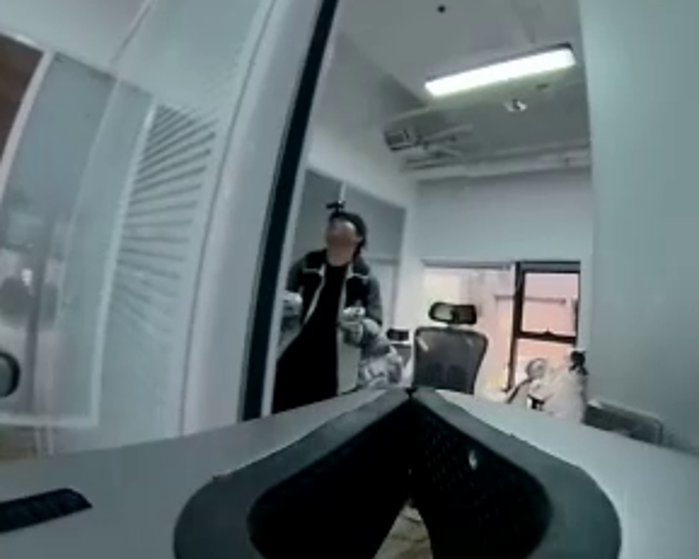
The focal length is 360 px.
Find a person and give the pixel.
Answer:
(332,313)

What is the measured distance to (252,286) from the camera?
1.209 ft

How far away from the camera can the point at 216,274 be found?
1.197ft

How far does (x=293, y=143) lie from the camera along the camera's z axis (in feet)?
1.219

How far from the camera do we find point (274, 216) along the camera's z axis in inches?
14.61

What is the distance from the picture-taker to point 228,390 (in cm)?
36.7

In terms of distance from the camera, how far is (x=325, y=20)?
37.1cm
